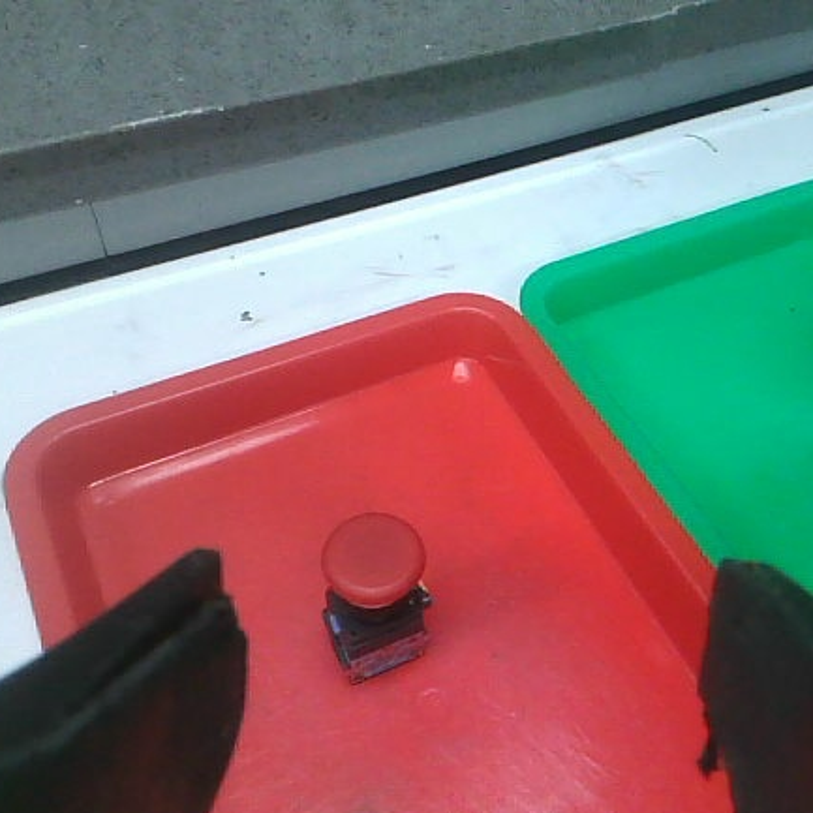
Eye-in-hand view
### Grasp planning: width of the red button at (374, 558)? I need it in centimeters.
3.6 cm

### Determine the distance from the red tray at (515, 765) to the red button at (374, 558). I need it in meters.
0.106 m

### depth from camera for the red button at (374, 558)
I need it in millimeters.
336 mm

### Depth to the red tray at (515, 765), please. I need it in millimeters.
368 mm

